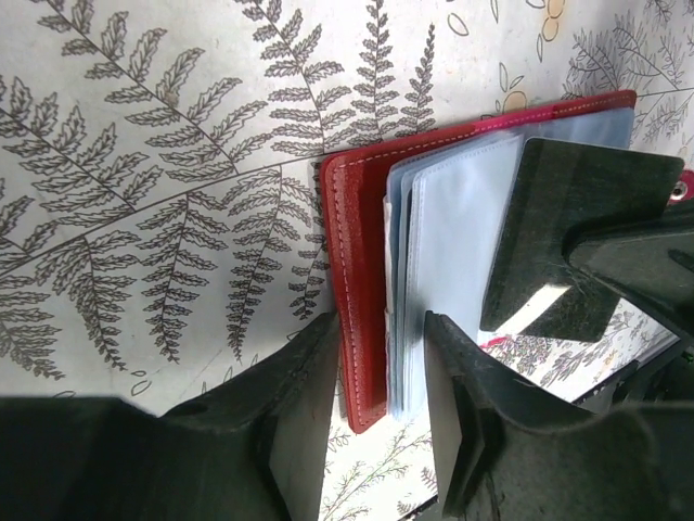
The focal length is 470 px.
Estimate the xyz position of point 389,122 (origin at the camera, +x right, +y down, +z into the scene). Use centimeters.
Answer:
(1.3, -4.1, 13.6)

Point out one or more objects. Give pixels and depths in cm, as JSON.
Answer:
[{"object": "red cover", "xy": [355, 216], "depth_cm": 13.6}, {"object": "dark credit card", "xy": [567, 216], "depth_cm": 16.6}]

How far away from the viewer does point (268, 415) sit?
0.229ft

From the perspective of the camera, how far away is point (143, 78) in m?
0.099

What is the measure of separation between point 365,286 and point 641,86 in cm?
17.1

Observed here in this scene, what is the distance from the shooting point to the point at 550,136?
171mm

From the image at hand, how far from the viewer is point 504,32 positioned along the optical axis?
148 millimetres

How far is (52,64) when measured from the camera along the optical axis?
0.090 metres

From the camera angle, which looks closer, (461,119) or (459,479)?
(459,479)

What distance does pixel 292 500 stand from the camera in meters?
0.077

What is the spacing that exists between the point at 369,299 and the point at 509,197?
6.5 centimetres

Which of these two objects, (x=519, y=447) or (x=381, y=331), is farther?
(x=381, y=331)

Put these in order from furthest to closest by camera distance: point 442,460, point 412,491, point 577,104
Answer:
point 412,491
point 577,104
point 442,460

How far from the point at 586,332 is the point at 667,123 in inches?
5.32

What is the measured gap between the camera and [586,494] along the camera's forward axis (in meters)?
0.036

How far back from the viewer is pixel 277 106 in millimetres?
116

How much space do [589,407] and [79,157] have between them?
35.0 cm

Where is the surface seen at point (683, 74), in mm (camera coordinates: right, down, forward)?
(176, -98, 227)
